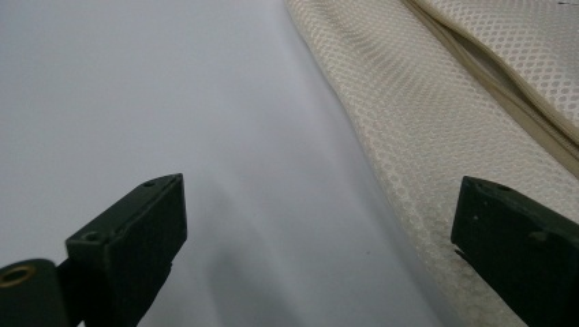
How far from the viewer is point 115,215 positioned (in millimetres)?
65

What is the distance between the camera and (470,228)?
0.08 metres

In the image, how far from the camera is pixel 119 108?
5.73 inches

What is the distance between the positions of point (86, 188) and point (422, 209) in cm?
13.2

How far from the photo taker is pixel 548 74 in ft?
0.44

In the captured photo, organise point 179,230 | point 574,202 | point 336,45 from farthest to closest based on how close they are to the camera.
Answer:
point 336,45 > point 574,202 > point 179,230

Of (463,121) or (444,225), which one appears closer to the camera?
(444,225)

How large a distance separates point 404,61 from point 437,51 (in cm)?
2.1

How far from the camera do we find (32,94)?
151 mm

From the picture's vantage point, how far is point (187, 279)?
0.345ft

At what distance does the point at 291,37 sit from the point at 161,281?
0.476 ft

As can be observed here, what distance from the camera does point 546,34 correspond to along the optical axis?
0.478 feet

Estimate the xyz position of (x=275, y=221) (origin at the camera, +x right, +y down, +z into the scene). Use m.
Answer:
(-0.005, 0.022, 0.116)

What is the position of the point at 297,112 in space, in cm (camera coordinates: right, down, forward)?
(0.4, -2.5, 14.3)

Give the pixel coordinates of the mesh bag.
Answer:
[437, 128]

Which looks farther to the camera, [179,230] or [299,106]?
[299,106]

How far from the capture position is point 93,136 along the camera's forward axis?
13.7cm

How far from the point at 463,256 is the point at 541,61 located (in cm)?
11.2
